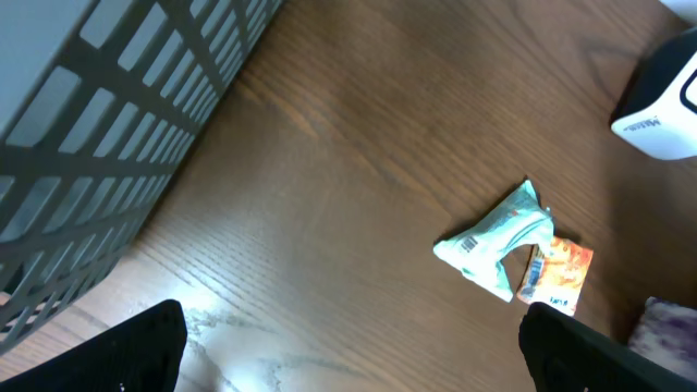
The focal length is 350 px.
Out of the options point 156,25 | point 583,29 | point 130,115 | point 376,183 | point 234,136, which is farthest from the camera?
point 583,29

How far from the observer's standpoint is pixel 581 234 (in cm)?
39.9

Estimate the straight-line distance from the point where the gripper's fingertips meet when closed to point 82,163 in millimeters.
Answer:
132

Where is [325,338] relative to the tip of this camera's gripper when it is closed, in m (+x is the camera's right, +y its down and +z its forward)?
(-0.025, 0.108, 0.258)

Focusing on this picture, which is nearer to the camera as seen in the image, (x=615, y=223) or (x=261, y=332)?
(x=261, y=332)

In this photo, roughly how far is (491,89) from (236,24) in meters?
0.272

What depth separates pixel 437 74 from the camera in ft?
1.208

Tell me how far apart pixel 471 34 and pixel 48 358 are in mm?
512

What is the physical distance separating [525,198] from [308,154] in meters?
0.227

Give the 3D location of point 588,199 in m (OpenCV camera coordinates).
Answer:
(0.271, 0.003, 0.400)

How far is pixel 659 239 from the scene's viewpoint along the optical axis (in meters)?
0.416

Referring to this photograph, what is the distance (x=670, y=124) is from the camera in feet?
1.152

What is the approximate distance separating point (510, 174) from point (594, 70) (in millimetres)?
159

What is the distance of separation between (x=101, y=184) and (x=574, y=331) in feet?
0.670

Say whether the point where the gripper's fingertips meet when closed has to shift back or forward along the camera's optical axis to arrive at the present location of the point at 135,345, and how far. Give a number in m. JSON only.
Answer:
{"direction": "back", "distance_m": 0.019}

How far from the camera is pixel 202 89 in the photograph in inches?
9.36

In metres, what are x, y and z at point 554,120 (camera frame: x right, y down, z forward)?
(0.227, -0.085, 0.391)

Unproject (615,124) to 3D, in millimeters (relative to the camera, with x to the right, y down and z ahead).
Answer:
(296, -81, 391)

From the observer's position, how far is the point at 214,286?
335mm

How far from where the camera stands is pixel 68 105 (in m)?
0.116

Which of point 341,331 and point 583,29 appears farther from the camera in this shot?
point 583,29

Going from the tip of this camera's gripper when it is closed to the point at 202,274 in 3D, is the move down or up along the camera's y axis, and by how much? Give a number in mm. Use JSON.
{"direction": "down", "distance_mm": 40}

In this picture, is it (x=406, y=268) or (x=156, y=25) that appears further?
(x=406, y=268)

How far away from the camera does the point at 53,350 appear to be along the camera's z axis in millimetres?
313

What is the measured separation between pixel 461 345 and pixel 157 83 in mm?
365

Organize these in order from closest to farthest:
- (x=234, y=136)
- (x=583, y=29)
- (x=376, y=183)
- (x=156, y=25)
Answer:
(x=156, y=25) → (x=234, y=136) → (x=376, y=183) → (x=583, y=29)

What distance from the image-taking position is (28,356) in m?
0.310
